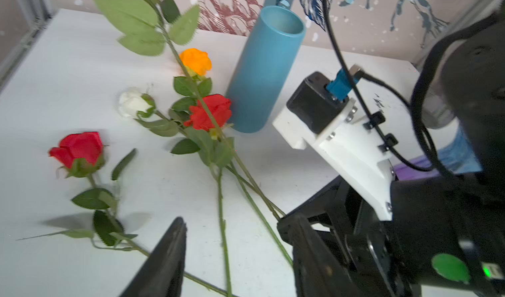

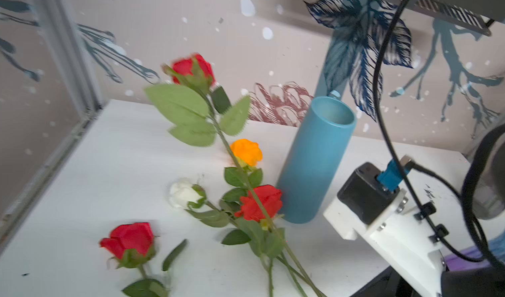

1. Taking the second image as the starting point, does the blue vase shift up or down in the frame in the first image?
up
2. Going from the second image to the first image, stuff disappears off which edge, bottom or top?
top
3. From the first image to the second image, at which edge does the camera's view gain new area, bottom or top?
top
